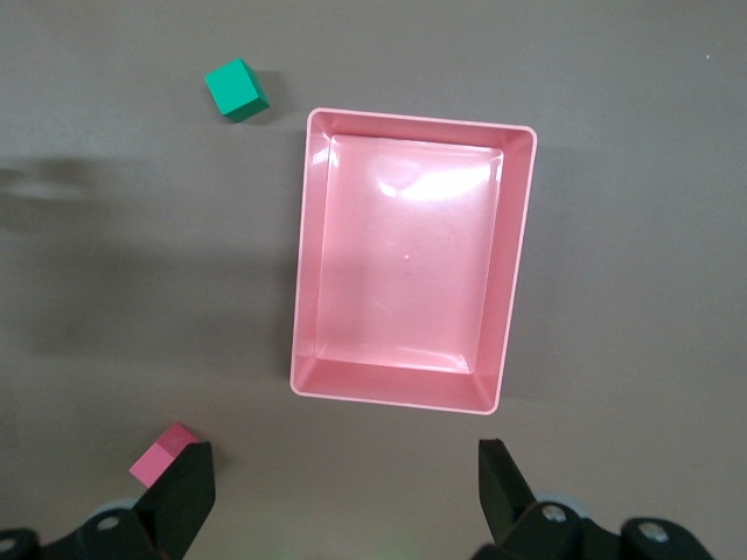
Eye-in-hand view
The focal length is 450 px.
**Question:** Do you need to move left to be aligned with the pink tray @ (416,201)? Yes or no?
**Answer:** no

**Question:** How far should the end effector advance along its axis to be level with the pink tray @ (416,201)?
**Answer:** 42.8 centimeters

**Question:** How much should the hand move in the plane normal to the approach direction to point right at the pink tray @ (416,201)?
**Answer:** 6.6 centimeters to the right, 11.4 centimeters up

